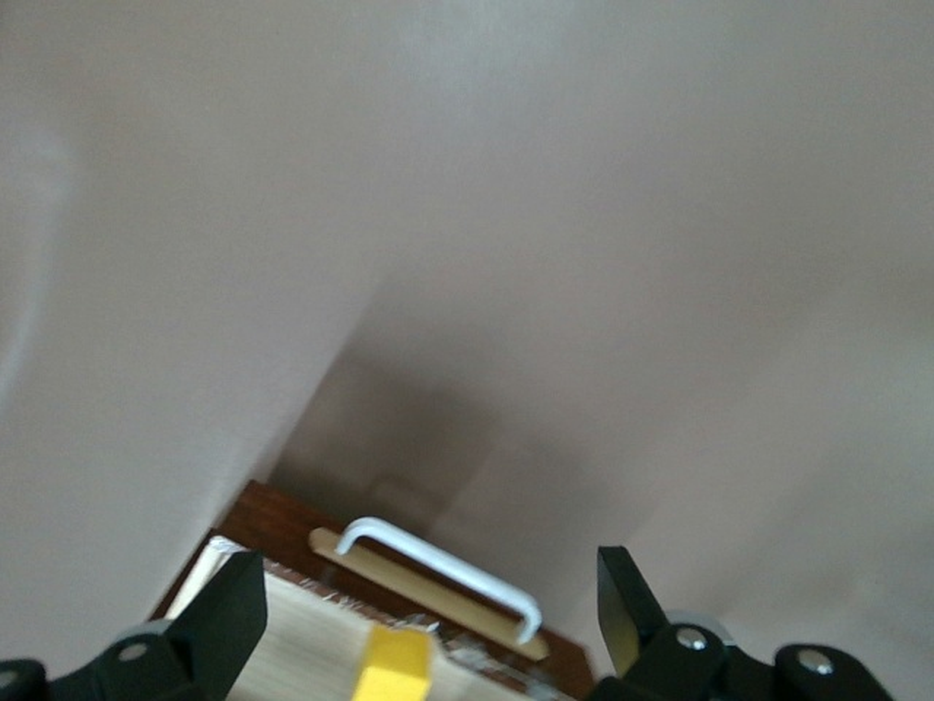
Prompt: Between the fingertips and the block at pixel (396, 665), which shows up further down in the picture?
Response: the block at pixel (396, 665)

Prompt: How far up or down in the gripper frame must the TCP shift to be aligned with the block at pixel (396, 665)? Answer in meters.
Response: 0.203 meters down

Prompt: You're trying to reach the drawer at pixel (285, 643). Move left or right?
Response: left

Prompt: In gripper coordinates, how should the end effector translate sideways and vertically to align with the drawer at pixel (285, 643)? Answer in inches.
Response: 5.4 inches left / 8.3 inches down

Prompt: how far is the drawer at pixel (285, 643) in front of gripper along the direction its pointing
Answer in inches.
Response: 10.8 inches

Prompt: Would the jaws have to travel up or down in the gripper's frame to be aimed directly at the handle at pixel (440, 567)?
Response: down

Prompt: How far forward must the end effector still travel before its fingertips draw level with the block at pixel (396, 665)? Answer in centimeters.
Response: 23.5 centimeters

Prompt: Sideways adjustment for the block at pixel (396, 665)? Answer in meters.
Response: 0.043 meters left

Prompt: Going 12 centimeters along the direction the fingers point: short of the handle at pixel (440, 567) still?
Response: yes

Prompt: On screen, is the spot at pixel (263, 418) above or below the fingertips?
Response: above

